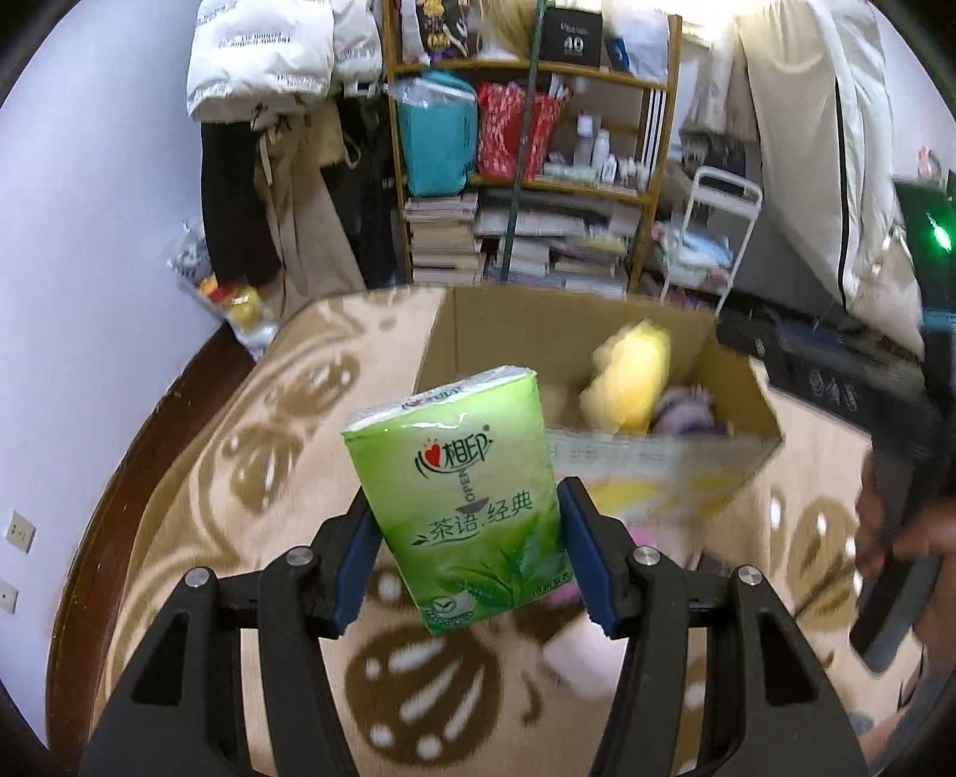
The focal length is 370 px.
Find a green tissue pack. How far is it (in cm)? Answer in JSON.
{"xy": [453, 465], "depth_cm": 9.1}
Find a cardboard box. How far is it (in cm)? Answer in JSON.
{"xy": [635, 479], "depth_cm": 20.9}
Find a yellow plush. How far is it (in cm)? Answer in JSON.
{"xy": [628, 397], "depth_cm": 25.6}
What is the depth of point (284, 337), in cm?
45.2
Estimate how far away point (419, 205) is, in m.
0.862
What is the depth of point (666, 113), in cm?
58.7
